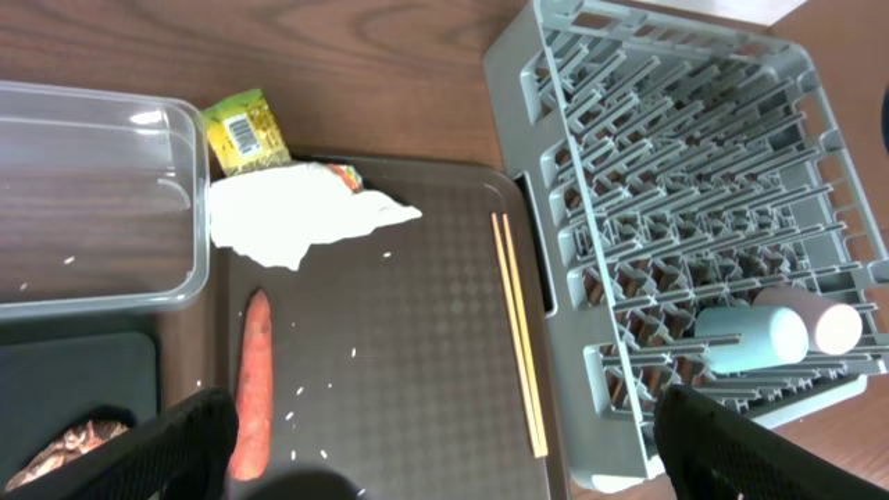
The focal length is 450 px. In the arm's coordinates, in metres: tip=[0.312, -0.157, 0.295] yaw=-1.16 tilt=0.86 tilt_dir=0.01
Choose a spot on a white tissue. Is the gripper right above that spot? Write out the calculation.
White tissue: pixel (285, 209)
Where the gripper would land: (290, 398)
Gap right in the image ~ -0.023 m
Gap up in the image ~ 0.143 m
Image right, in the arm's axes = (cos(yaw), sin(yaw)) = (cos(-1.16), sin(-1.16)) = (0.399, -0.917)
Image up, in the arm's axes = (-sin(yaw), cos(yaw)) = (0.917, 0.399)
Move = gap right * image right + gap up * image up = -0.023 * (0.399, -0.917) + 0.143 * (0.917, 0.399) = (0.122, 0.078) m
Goal = tip + move = (0.312, -0.157) + (0.122, 0.078) = (0.434, -0.079) m
Length of the move = sqrt(0.122**2 + 0.078**2) = 0.145 m
Lined up (within 0.02 m)? 0.145 >= 0.02, so no
